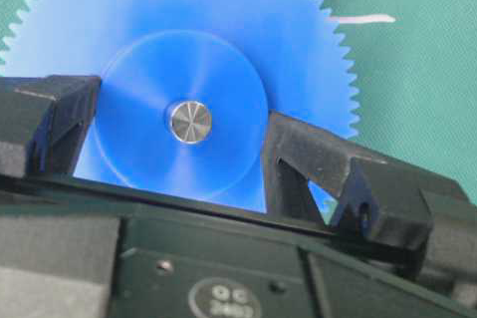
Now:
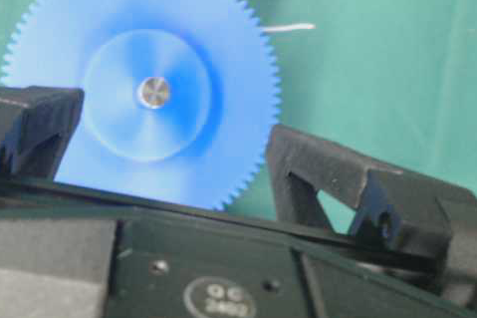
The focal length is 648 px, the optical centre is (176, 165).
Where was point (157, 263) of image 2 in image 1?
moved
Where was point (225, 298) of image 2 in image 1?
moved
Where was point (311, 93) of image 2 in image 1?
[388, 99]
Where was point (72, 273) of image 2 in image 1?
moved
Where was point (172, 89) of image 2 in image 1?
[215, 109]
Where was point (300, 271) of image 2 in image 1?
on the gripper
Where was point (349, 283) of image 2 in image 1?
on the gripper
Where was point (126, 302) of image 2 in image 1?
on the gripper
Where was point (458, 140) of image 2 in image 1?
out of view
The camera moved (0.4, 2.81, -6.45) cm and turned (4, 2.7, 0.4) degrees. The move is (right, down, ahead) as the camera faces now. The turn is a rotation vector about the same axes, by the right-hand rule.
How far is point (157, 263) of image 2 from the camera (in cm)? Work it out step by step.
Same point in image 1: it moved, so can't triangulate
Depth ≈ 9.0 cm
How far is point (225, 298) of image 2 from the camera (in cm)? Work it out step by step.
Same point in image 1: it moved, so can't triangulate
Depth ≈ 8.6 cm
